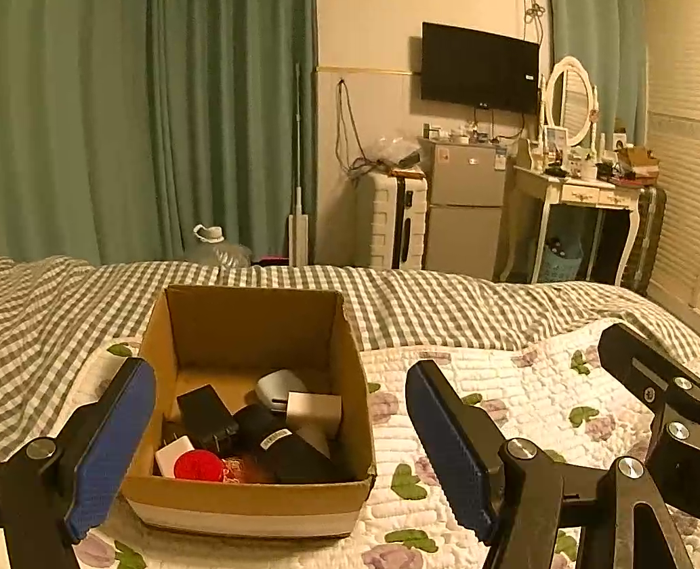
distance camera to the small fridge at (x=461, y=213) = 1.98 metres
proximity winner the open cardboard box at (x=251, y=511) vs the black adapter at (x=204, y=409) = the open cardboard box
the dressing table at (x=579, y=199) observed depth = 1.91 metres
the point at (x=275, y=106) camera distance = 2.10 metres
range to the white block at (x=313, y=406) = 0.37 metres
